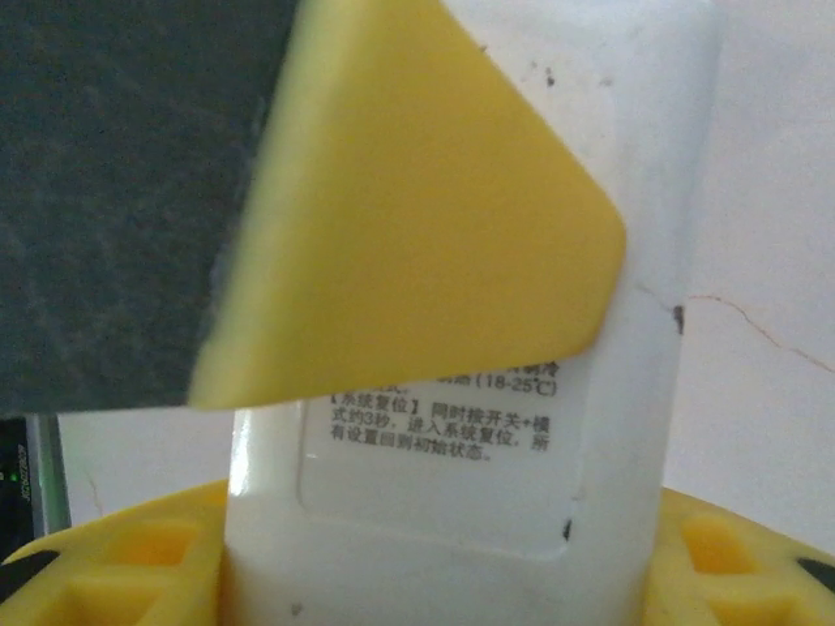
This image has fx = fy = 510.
the printed label near x=437, y=437 above/below tool axis (wrist cam) = Up 0.034 m
